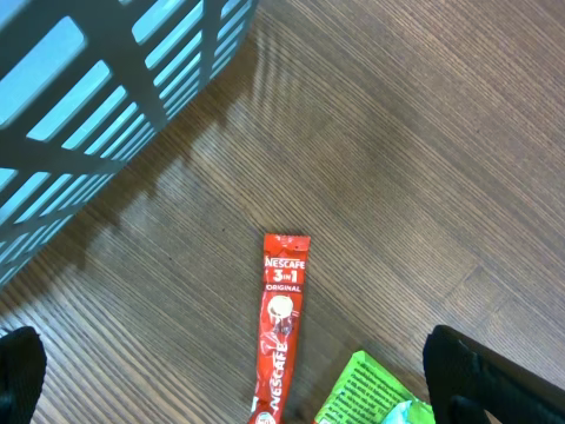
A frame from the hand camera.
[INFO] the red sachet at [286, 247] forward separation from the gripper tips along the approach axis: 6.9 inches
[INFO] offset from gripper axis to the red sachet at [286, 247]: right: 1.5 inches; down: 3.0 inches
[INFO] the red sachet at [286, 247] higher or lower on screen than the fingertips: higher
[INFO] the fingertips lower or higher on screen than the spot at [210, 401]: higher
